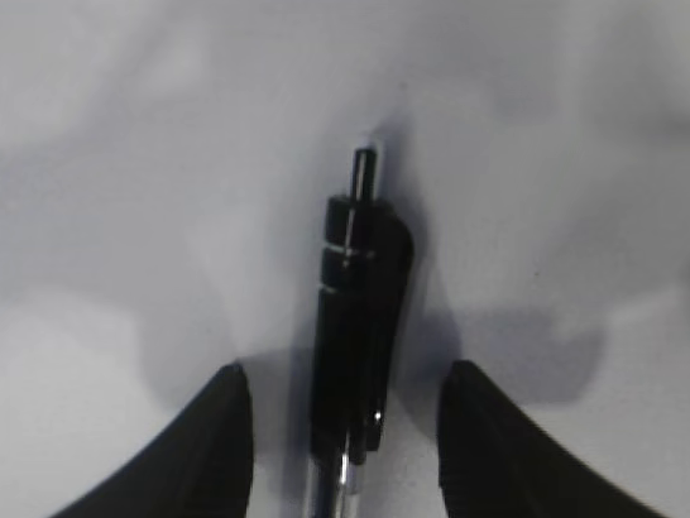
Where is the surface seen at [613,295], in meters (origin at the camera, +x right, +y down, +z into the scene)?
(0.049, 0.007, 0.114)

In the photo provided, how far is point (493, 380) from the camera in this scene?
11.9 cm

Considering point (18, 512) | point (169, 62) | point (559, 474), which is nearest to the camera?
point (559, 474)

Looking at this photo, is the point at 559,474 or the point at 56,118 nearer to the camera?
the point at 559,474

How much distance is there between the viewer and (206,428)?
0.300ft

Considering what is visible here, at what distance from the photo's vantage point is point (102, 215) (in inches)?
4.34

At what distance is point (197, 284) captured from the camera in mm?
113

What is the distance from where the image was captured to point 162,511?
0.072 meters

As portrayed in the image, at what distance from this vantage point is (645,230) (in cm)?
11.1

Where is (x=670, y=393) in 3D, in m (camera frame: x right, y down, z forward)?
(0.062, 0.026, 0.119)

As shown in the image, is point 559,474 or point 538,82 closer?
point 559,474

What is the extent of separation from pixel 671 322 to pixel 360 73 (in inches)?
2.87

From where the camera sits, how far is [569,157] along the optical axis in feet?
0.354

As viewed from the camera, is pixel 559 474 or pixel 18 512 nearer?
pixel 559 474

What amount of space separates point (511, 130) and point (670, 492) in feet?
0.260

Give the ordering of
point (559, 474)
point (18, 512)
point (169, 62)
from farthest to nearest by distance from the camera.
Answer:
1. point (18, 512)
2. point (169, 62)
3. point (559, 474)

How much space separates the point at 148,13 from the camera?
0.334ft

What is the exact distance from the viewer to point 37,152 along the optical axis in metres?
0.107

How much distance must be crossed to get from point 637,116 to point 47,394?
0.388ft

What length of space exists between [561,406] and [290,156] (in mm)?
70

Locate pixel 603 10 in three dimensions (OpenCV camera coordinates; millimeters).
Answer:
(43, -41, 102)

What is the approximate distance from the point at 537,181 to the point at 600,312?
28 millimetres

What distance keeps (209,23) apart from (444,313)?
0.065 meters
